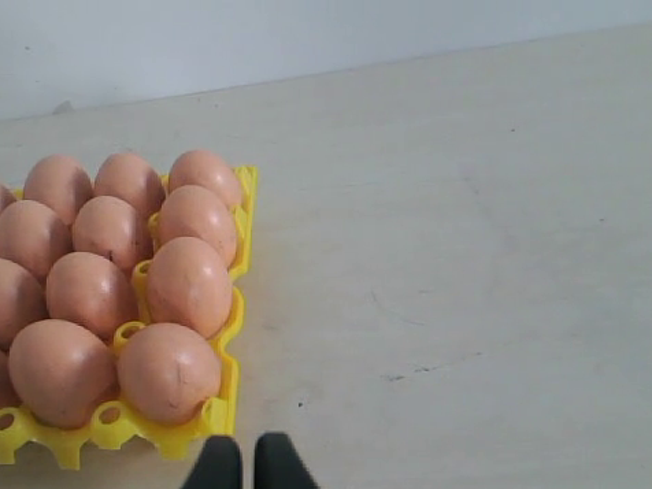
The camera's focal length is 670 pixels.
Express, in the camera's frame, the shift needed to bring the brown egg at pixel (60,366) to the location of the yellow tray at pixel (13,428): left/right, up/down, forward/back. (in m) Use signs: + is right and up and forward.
(-0.02, -0.03, 0.00)
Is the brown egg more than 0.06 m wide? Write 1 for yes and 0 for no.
0
